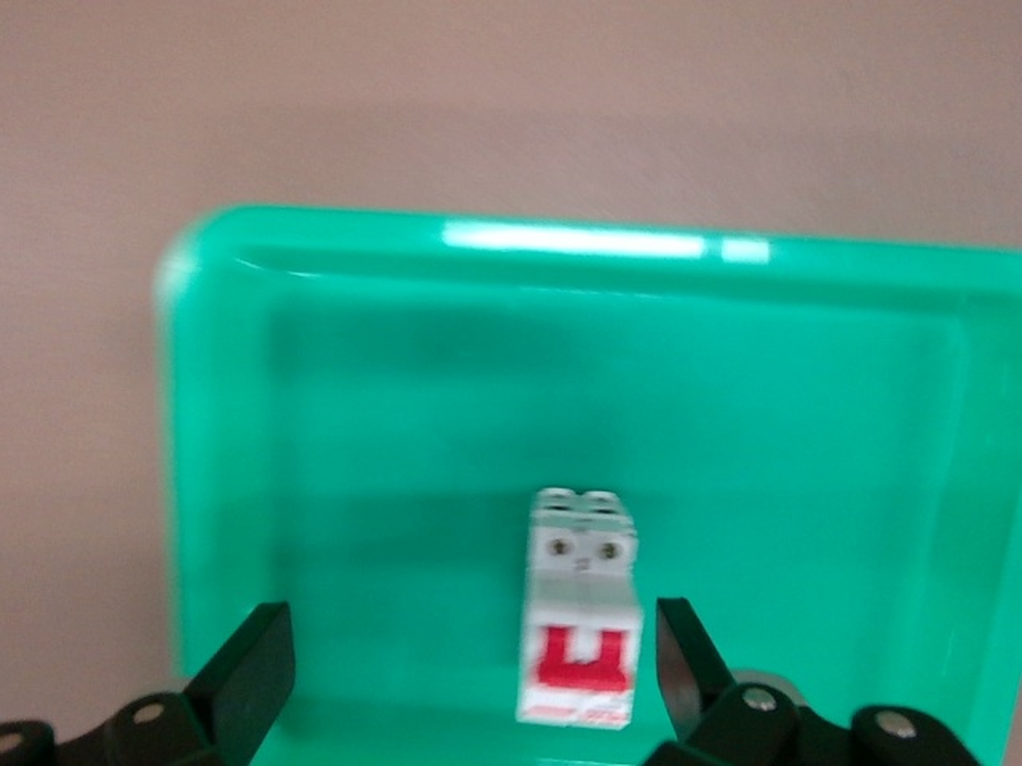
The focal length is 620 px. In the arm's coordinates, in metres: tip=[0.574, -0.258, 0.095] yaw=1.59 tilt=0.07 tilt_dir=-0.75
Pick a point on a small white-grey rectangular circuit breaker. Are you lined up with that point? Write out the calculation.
Small white-grey rectangular circuit breaker: at (578, 610)
Where the gripper would land: (497, 488)
Offset right in the picture ≈ 0.030 m
Offset up in the picture ≈ -0.020 m
Picture right, in the arm's axes = (cos(yaw), sin(yaw)) = (cos(1.59), sin(1.59)) = (-0.019, 1.000)
Picture up, in the arm's axes = (-sin(yaw), cos(yaw)) = (-1.000, -0.019)
Move = offset right · picture right + offset up · picture up = 0.030 · (-0.019, 1.000) + (-0.020) · (-1.000, -0.019) = (0.019, 0.030) m
Goal = tip + move = (0.574, -0.258) + (0.019, 0.030) = (0.593, -0.228) m
Distance to move = √(0.019² + 0.030²) = 0.036 m
Lined up (within 0.02 m)? 0.036 ≥ 0.02, so no
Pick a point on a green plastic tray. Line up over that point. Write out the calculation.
Green plastic tray: at (241, 481)
Where the gripper would land: (497, 488)
Offset right in the picture ≈ -0.106 m
Offset up in the picture ≈ 0.006 m
Picture right, in the arm's axes = (cos(yaw), sin(yaw)) = (cos(1.59), sin(1.59)) = (-0.019, 1.000)
Picture up, in the arm's axes = (-sin(yaw), cos(yaw)) = (-1.000, -0.019)
Move = offset right · picture right + offset up · picture up = -0.106 · (-0.019, 1.000) + 0.006 · (-1.000, -0.019) = (-0.004, -0.106) m
Goal = tip + move = (0.574, -0.258) + (-0.004, -0.106) = (0.570, -0.364) m
Distance to move = √((-0.004)² + (-0.106)²) = 0.106 m
Lined up already (within 0.02 m)? 0.106 ≥ 0.02, so no
